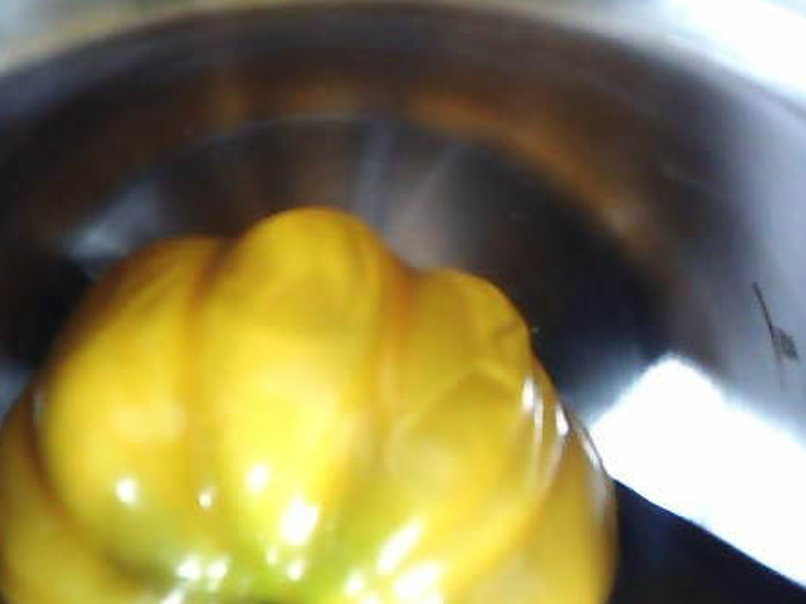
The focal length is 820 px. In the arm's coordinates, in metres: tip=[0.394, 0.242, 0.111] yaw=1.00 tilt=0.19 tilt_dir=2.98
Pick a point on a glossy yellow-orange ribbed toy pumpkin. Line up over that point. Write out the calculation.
Glossy yellow-orange ribbed toy pumpkin: at (301, 482)
Going straight down, the gripper lands at: (303, 492)
Error right in the picture ≈ 0.002 m
Error up in the picture ≈ 0.021 m
Picture right, in the arm's axes = (cos(yaw), sin(yaw)) = (cos(1.00), sin(1.00)) = (0.540, 0.841)
Picture up, in the arm's axes = (-sin(yaw), cos(yaw)) = (-0.841, 0.540)
Move = error right · picture right + error up · picture up = 0.002 · (0.540, 0.841) + 0.021 · (-0.841, 0.540) = (-0.017, 0.013) m
Goal = tip + move = (0.394, 0.242) + (-0.017, 0.013) = (0.377, 0.255) m
Distance to move = √((-0.017)² + 0.013²) = 0.021 m
Lined up before the move (within 0.02 m)? 0.021 ≥ 0.02, so no
